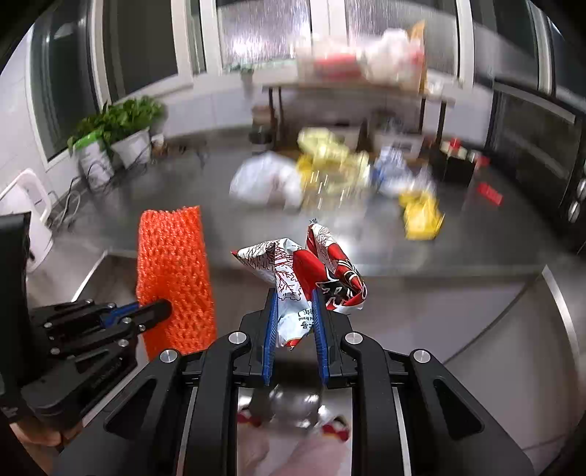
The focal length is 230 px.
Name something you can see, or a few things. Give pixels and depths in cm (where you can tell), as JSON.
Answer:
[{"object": "wooden shelf rack", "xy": [351, 86], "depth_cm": 41.6}, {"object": "shiny lidded bin", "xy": [289, 403]}, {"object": "yellow wrapper", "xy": [421, 216], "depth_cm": 30.8}, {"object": "white plastic bag", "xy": [264, 179], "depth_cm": 34.3}]

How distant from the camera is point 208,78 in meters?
0.599

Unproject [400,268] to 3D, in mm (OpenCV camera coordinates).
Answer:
(138, 36, 266)

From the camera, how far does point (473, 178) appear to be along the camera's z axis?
459 millimetres

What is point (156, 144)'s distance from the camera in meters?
0.727

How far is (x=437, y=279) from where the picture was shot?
10.50 inches

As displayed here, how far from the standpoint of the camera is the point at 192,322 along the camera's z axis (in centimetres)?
16.7

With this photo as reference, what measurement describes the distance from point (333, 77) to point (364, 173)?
0.251 meters

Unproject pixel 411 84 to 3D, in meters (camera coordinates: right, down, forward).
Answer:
(0.284, -0.373, 0.386)

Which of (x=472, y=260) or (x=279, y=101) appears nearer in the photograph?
(x=472, y=260)

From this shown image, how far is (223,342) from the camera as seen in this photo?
0.238ft

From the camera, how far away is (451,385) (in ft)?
0.148

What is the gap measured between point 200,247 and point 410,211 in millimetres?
301

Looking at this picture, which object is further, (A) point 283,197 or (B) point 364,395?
(A) point 283,197

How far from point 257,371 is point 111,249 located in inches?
17.07

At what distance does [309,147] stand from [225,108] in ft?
1.633

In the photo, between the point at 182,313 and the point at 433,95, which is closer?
the point at 182,313

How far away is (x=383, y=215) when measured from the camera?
0.351 m
